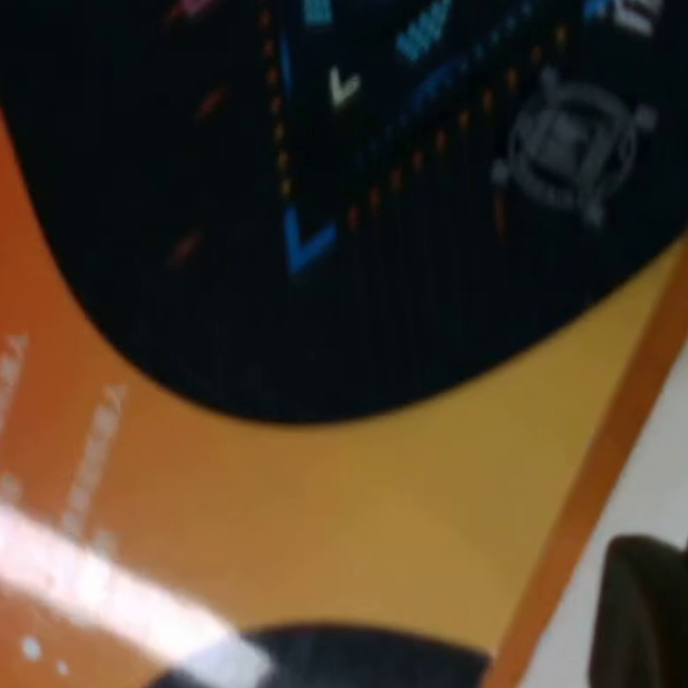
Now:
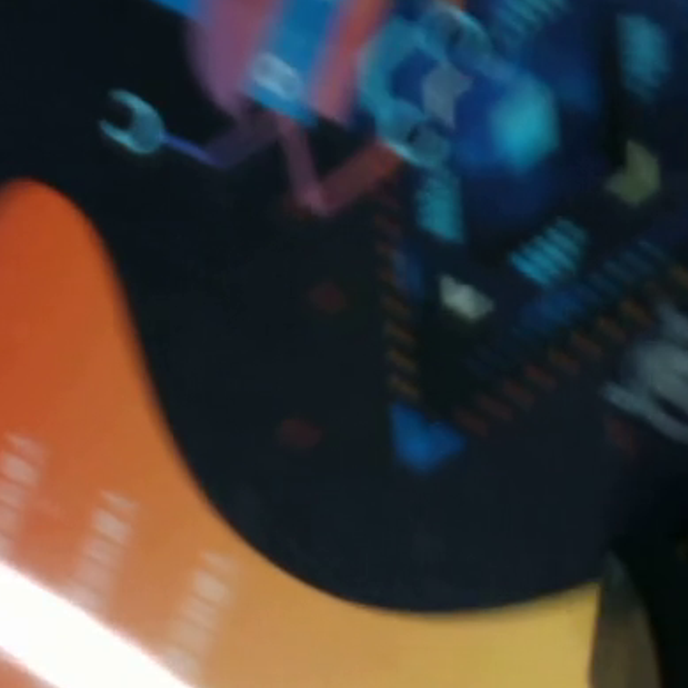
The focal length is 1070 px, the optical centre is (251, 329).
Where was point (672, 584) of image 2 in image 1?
on the gripper
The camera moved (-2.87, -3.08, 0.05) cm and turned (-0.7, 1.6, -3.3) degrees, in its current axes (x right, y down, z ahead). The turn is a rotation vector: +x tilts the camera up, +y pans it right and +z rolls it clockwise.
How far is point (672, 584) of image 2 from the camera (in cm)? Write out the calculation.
Match in image 1: it moves with the camera, so can't triangulate
Depth by eye ≈ 10.1 cm
